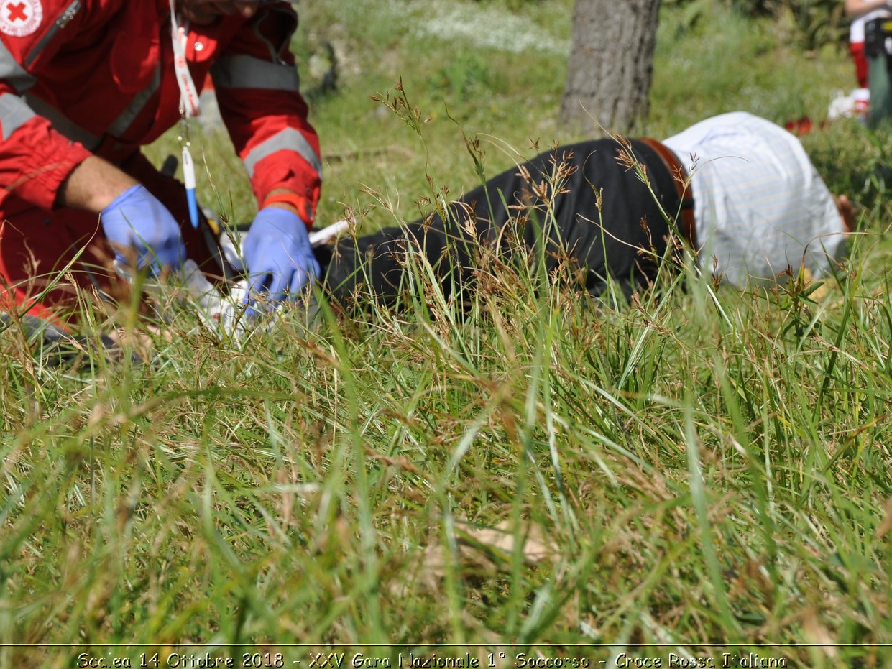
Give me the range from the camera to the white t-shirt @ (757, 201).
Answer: About 2.20 m.
